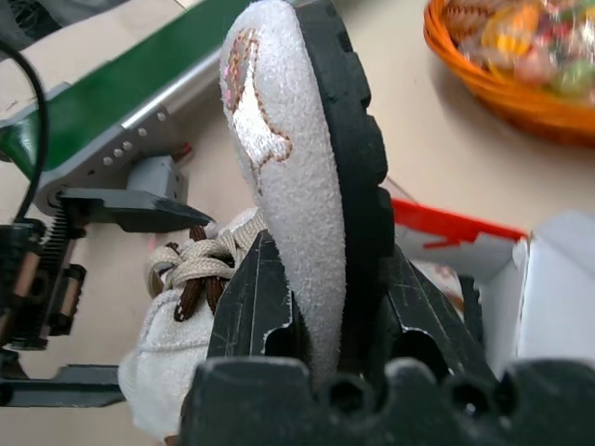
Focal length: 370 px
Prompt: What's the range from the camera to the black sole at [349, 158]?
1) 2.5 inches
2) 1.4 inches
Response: 1

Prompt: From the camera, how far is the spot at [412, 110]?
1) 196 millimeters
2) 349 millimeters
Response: 2

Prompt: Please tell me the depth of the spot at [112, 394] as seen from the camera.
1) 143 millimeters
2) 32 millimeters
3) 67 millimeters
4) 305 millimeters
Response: 1

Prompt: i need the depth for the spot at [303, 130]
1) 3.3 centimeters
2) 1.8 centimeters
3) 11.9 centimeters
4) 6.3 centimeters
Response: 4

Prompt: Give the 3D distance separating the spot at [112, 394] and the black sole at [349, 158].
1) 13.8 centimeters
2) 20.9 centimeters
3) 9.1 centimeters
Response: 1

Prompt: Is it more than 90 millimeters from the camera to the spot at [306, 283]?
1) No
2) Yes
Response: 1

